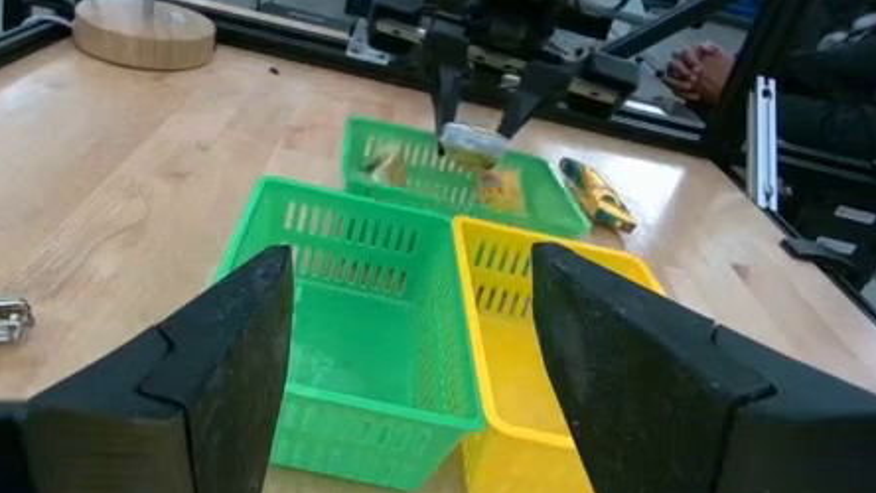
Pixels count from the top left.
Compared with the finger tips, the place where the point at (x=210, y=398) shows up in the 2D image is lower.
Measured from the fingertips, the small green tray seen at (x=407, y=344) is 0.254 meters away.
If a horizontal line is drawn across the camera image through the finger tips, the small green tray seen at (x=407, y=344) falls below it.
